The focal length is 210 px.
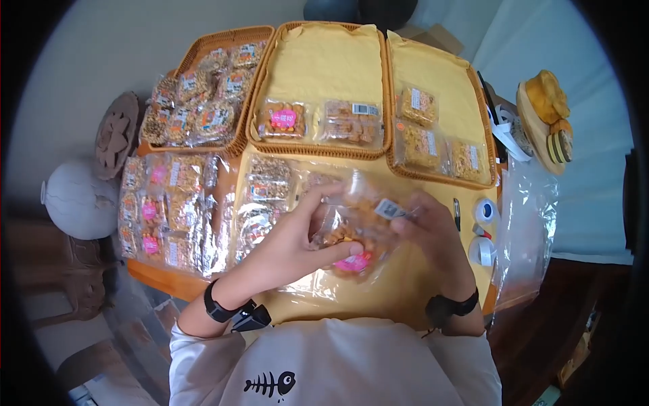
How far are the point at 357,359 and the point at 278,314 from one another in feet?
0.575

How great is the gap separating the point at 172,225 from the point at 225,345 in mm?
231

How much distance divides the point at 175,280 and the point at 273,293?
247 mm

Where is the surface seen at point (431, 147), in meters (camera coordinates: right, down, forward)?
(0.181, -0.090, 0.303)

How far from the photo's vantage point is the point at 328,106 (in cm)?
32.2

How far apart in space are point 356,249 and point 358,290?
150mm

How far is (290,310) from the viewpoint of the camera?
329 millimetres

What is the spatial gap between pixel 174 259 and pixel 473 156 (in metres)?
0.572

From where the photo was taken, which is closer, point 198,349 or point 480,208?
point 198,349

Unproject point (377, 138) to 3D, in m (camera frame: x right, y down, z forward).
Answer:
(0.092, -0.105, 0.329)

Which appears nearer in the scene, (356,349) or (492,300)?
(356,349)

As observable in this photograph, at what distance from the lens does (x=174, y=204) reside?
0.311m

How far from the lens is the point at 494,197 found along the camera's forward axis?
0.353 m

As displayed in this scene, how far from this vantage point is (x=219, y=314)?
0.226 m

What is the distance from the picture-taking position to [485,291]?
33.6cm

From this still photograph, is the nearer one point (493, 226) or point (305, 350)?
point (305, 350)

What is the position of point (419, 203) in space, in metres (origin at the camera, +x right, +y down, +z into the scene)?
(0.126, 0.003, 0.251)

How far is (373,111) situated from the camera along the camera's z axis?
12.36 inches

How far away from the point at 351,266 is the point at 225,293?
0.163 meters

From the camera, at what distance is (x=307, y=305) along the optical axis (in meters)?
0.331

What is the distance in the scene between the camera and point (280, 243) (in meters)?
0.217
